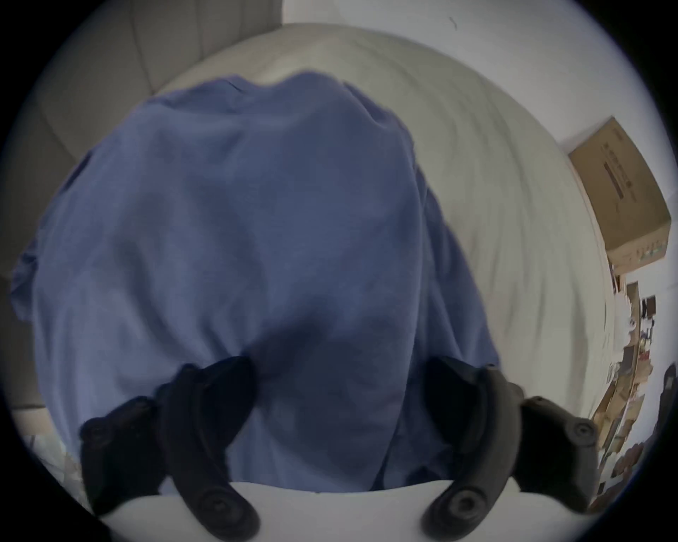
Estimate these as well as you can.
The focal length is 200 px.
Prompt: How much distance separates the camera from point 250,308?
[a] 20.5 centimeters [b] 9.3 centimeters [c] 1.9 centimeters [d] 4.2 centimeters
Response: b

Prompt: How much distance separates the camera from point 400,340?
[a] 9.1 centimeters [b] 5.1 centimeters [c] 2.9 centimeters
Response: a

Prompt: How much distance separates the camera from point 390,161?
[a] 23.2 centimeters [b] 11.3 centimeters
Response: b

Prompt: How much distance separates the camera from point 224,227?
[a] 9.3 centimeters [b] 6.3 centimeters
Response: a

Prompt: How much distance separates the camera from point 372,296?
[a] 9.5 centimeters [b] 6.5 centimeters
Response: a

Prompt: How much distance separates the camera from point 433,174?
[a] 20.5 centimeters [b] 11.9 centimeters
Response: b

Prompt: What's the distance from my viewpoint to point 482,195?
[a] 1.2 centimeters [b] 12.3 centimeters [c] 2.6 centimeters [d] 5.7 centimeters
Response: b

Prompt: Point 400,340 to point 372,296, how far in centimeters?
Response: 2.6 centimeters

